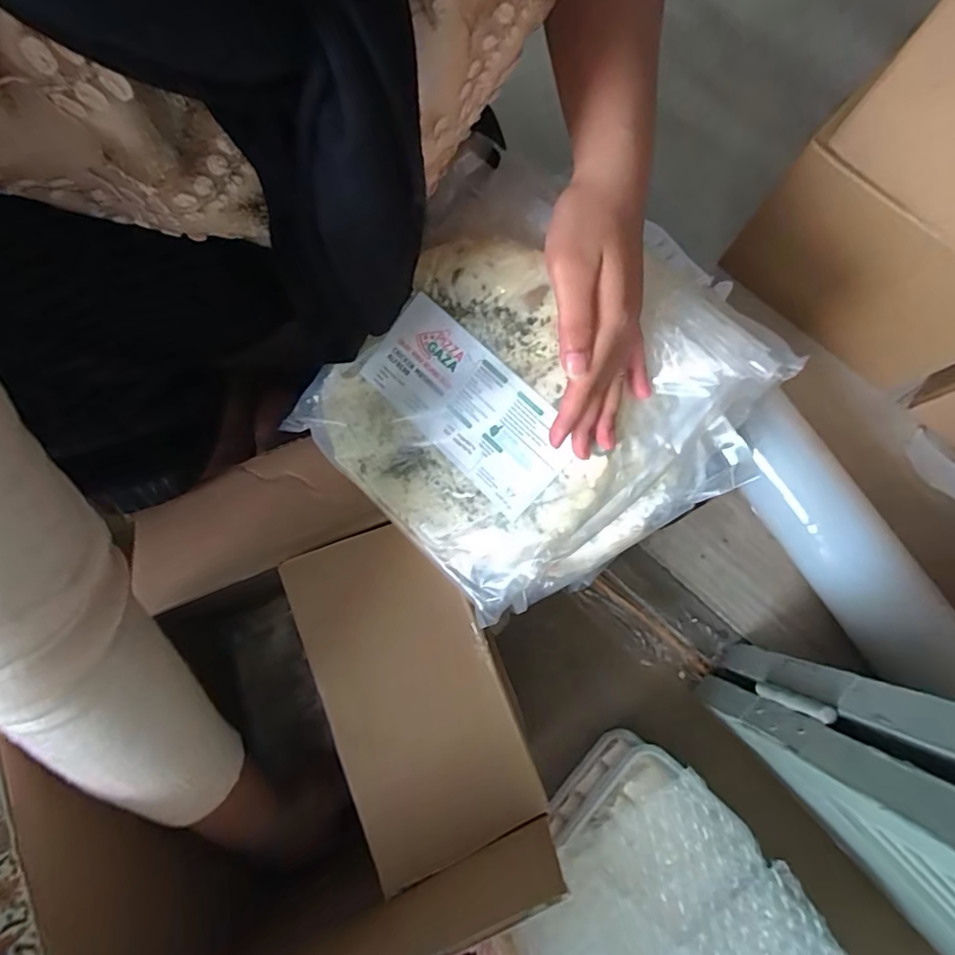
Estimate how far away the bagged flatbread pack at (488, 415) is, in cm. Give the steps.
Endpoints: (442, 184), (743, 485)
Real size ≈ 29.3 cm
Apparent size = √((743 − 442)² + (485 − 184)²) = 426 px
Focal length ≈ 520 px
Distance = focal length × real size / apparent size = 520 × 29.3 / 426 = 35.8 cm
